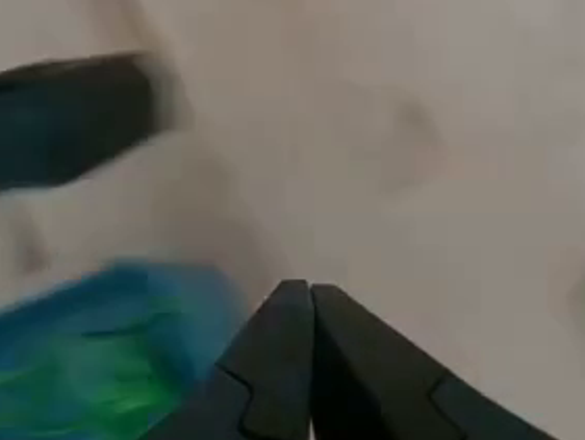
the surface at (519, 363) depth value ... 0.233 m.
spatial distance the surface at (92, 209) to the surface at (494, 117) ... 0.163 m.
depth to the surface at (438, 303) ... 0.240 m.
measured depth of the surface at (494, 117) ... 0.231 m.
